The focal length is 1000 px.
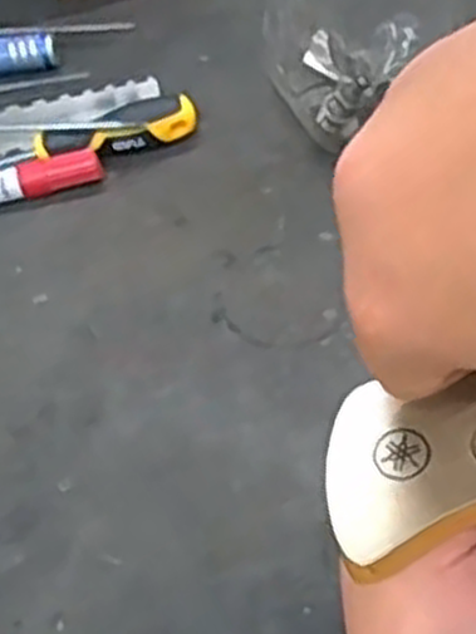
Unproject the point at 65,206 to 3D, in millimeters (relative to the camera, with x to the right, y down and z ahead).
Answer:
(-83, -53, 500)

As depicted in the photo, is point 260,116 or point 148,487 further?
point 260,116

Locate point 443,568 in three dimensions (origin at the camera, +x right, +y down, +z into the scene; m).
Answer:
(0.061, 0.075, 0.291)

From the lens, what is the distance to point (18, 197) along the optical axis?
1.633ft

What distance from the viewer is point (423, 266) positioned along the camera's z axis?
8.69 inches

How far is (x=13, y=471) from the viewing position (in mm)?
412

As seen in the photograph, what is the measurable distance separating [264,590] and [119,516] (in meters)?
0.07

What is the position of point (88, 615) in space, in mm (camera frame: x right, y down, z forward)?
(-55, 110, 367)

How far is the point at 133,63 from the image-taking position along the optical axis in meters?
0.56

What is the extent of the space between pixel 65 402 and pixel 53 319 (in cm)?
4.6

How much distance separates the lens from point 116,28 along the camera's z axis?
1.873ft

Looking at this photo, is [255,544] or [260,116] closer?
[255,544]

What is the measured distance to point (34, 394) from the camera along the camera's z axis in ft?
1.43

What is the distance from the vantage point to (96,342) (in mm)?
446

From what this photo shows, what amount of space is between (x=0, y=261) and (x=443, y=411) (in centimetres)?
26.2

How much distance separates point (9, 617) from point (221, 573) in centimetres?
8.1

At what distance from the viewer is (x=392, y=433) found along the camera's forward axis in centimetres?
29.2

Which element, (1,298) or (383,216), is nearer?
(383,216)

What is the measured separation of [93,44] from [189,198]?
0.422 feet

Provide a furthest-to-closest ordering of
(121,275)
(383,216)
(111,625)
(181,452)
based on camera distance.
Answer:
1. (121,275)
2. (181,452)
3. (111,625)
4. (383,216)

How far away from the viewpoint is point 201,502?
389 mm

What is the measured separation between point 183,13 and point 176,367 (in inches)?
9.33

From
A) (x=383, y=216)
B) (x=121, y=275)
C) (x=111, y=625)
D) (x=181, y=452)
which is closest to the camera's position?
(x=383, y=216)
